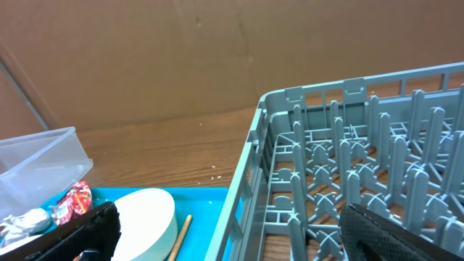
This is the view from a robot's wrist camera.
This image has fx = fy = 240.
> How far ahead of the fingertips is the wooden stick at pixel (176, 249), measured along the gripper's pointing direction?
131 mm.
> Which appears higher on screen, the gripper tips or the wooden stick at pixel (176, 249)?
The gripper tips.
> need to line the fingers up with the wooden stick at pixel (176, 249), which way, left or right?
Left.
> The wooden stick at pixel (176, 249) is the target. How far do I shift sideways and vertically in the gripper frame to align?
Left: 67 mm and down: 186 mm.
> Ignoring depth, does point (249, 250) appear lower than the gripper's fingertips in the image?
Yes.
